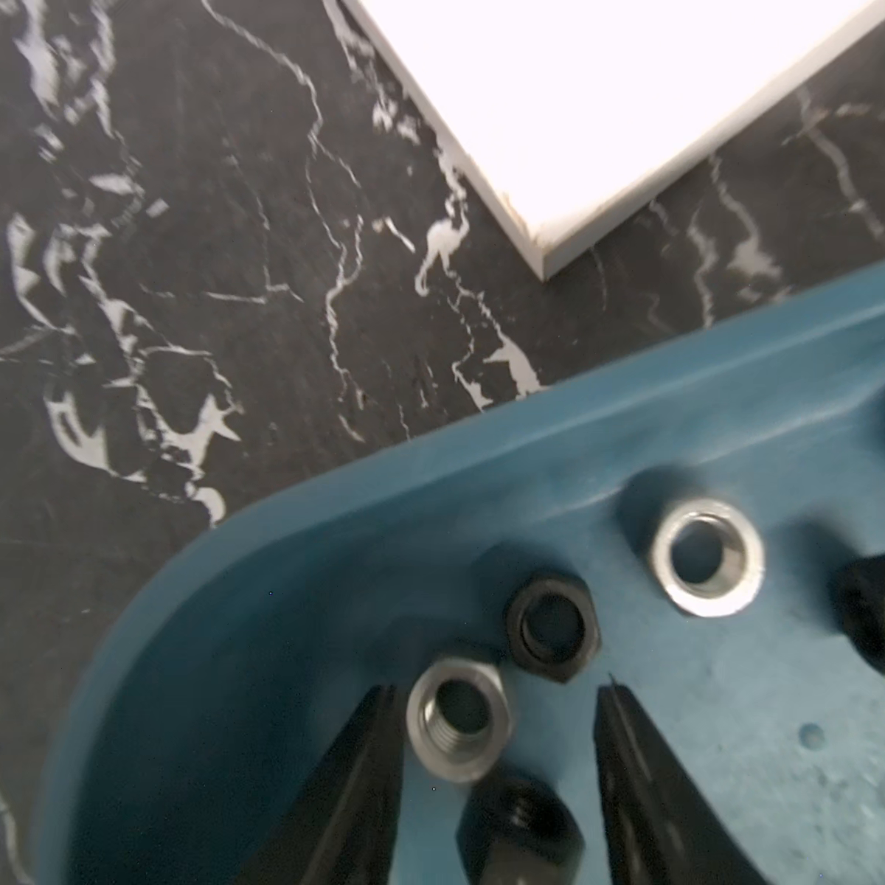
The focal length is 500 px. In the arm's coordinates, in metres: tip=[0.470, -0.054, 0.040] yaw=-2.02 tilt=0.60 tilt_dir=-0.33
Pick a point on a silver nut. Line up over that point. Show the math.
Silver nut: at (462, 720)
Where the gripper would land: (511, 672)
Error right in the picture ≈ -0.012 m
Error up in the picture ≈ -0.011 m
Picture right, in the arm's axes = (cos(yaw), sin(yaw)) = (cos(-2.02), sin(-2.02)) = (-0.434, -0.901)
Picture up, in the arm's axes = (-sin(yaw), cos(yaw)) = (0.901, -0.434)
Move = error right · picture right + error up · picture up = -0.012 · (-0.434, -0.901) + (-0.011) · (0.901, -0.434) = (-0.005, 0.016) m
Target = tip + move = (0.470, -0.054) + (-0.005, 0.016) = (0.465, -0.038) m
Distance to move = √((-0.005)² + 0.016²) = 0.017 m
Already lined up (within 0.02 m)? 0.017 < 0.02, so yes
